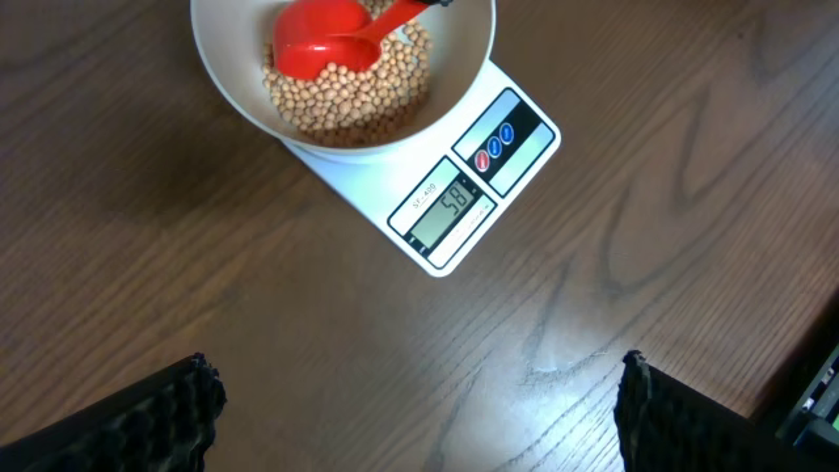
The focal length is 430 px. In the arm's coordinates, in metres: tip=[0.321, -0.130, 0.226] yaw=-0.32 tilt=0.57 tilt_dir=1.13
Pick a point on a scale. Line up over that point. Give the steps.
Scale: pixel (433, 194)
Where the gripper would land: (396, 314)
Error right in the image ≈ 0.025 m
Error up in the image ≈ 0.088 m
Image right, in the arm's axes = (cos(yaw), sin(yaw)) = (cos(-0.32), sin(-0.32)) = (0.949, -0.315)
Image up, in the arm's axes = (-sin(yaw), cos(yaw)) = (0.315, 0.949)
Move = error right · image right + error up · image up = 0.025 · (0.949, -0.315) + 0.088 · (0.315, 0.949) = (0.051, 0.076) m
Goal = tip + move = (0.321, -0.130) + (0.051, 0.076) = (0.372, -0.054) m
Length of the move = √(0.051² + 0.076²) = 0.092 m
Already lined up (within 0.02 m)? 0.092 ≥ 0.02, so no
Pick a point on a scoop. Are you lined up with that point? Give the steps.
Scoop: pixel (328, 32)
Where the gripper would land: (396, 314)
Error right in the image ≈ -0.042 m
Error up in the image ≈ 0.161 m
Image right, in the arm's axes = (cos(yaw), sin(yaw)) = (cos(-0.32), sin(-0.32)) = (0.949, -0.315)
Image up, in the arm's axes = (-sin(yaw), cos(yaw)) = (0.315, 0.949)
Move = error right · image right + error up · image up = -0.042 · (0.949, -0.315) + 0.161 · (0.315, 0.949) = (0.011, 0.166) m
Goal = tip + move = (0.321, -0.130) + (0.011, 0.166) = (0.332, 0.036) m
Length of the move = √(0.011² + 0.166²) = 0.166 m
Lined up (within 0.02 m)? 0.166 ≥ 0.02, so no
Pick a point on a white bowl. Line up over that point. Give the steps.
White bowl: pixel (231, 21)
Where the gripper would land: (396, 314)
Error right in the image ≈ -0.103 m
Error up in the image ≈ 0.177 m
Image right, in the arm's axes = (cos(yaw), sin(yaw)) = (cos(-0.32), sin(-0.32)) = (0.949, -0.315)
Image up, in the arm's axes = (-sin(yaw), cos(yaw)) = (0.315, 0.949)
Move = error right · image right + error up · image up = -0.103 · (0.949, -0.315) + 0.177 · (0.315, 0.949) = (-0.042, 0.200) m
Goal = tip + move = (0.321, -0.130) + (-0.042, 0.200) = (0.279, 0.070) m
Length of the move = √((-0.042)² + 0.200²) = 0.204 m
Already lined up (within 0.02 m)? 0.204 ≥ 0.02, so no
